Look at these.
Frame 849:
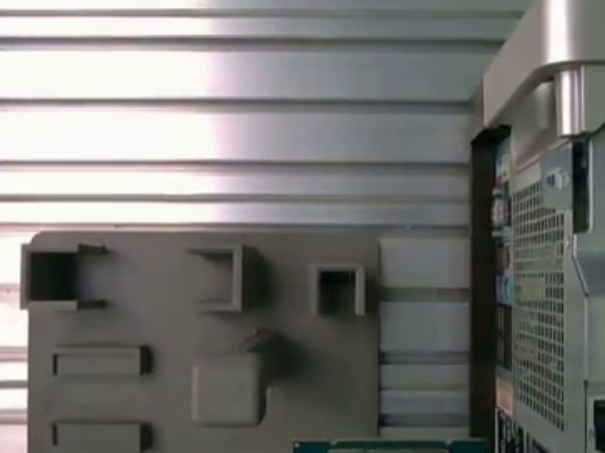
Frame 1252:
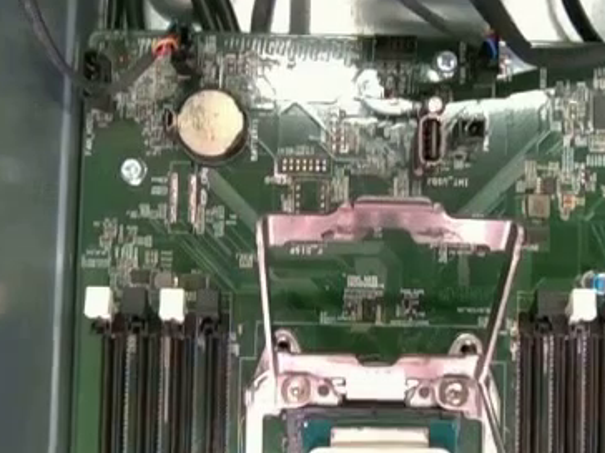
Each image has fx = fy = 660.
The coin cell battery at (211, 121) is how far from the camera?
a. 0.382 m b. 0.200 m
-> b
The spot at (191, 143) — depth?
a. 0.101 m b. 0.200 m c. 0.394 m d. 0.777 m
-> b
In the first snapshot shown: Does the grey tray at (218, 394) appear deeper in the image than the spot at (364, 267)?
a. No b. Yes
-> a
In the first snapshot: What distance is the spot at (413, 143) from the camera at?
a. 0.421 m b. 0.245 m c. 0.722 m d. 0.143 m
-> a
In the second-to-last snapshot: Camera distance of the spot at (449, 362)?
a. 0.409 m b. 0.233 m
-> a
